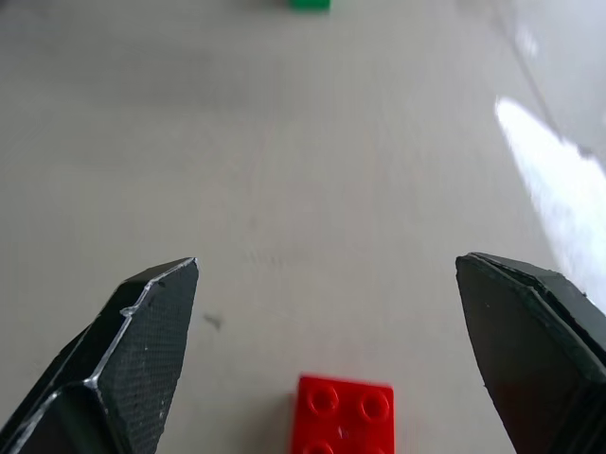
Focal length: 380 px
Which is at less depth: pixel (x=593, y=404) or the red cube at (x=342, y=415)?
pixel (x=593, y=404)
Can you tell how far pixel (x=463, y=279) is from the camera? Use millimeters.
~97 millimeters
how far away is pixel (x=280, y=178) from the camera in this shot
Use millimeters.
~203 millimeters
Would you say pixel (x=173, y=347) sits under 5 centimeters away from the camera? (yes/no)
no
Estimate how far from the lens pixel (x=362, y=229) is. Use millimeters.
~191 millimeters
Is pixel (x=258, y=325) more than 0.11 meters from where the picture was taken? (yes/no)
yes
